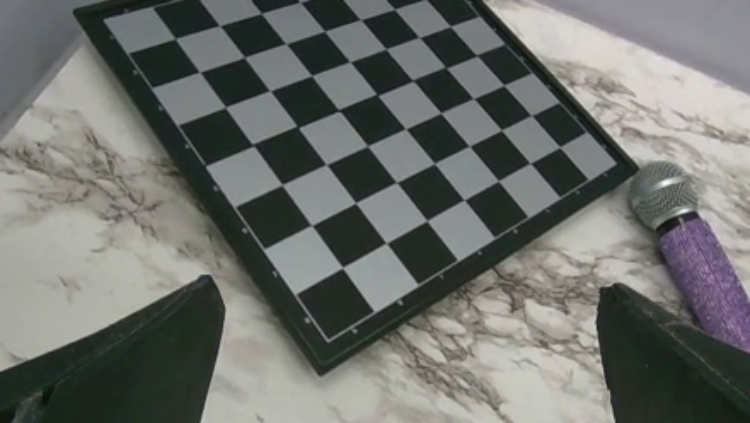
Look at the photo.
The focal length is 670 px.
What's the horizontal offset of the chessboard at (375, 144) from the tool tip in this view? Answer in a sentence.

To line the gripper up with the chessboard, it needs to move 3.7 centimeters left.

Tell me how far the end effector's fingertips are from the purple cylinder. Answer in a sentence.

The straight-line distance between the gripper tips and the purple cylinder is 40.0 centimeters.

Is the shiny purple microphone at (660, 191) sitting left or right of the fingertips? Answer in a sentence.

For alignment with the shiny purple microphone, the direction of travel is right.

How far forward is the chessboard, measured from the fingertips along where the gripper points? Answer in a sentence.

The forward distance from the fingertips along the gripper's pointing direction to the chessboard is 26.9 centimeters.

